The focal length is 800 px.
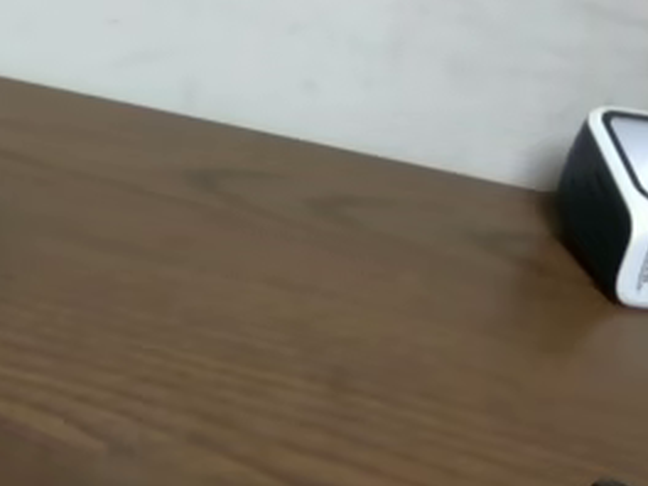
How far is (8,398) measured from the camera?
0.321 metres

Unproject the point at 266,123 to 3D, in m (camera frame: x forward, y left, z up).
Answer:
(0.626, 0.047, 0.093)

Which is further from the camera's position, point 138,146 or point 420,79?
point 420,79

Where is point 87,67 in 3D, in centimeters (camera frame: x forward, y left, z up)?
(60.1, 18.4, 13.6)

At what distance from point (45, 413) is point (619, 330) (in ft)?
1.117

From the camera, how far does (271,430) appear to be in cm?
34.9

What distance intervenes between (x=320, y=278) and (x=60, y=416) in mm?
186

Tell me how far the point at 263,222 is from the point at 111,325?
148mm

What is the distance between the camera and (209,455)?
32.6 centimetres

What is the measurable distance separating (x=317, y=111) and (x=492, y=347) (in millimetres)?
254

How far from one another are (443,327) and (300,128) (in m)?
0.239

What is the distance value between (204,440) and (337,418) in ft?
0.213

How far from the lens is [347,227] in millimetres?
526

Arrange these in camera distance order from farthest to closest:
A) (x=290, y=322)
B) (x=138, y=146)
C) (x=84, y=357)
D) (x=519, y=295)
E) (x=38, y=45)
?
(x=38, y=45), (x=138, y=146), (x=519, y=295), (x=290, y=322), (x=84, y=357)

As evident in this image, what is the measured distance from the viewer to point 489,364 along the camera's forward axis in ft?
1.423

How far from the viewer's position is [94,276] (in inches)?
16.11

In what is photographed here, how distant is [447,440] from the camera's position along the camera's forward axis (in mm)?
375

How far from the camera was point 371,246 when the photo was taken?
511mm

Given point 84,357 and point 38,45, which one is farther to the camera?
point 38,45

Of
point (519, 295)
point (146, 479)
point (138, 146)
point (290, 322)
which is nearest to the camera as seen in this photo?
point (146, 479)

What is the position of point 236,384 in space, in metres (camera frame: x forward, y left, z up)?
(0.369, 0.041, -0.066)

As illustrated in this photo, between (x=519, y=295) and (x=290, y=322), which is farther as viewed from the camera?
(x=519, y=295)

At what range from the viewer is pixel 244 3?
58.0 cm
